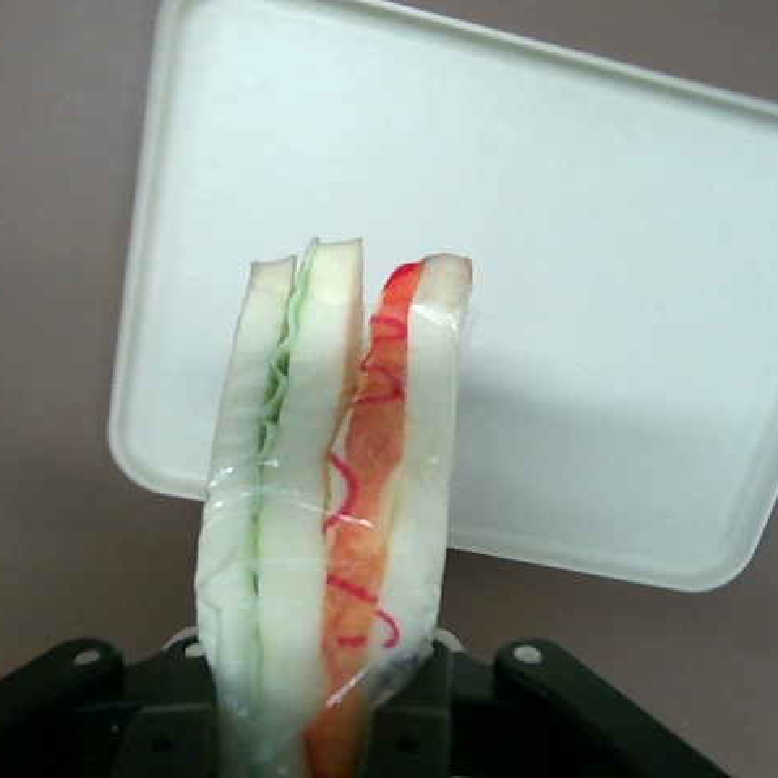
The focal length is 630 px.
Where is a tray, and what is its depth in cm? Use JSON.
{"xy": [613, 326], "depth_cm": 34.0}
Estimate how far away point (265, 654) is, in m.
0.10
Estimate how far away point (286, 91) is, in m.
0.30
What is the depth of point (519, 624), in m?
0.39
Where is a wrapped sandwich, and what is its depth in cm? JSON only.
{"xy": [334, 504], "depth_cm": 10.8}
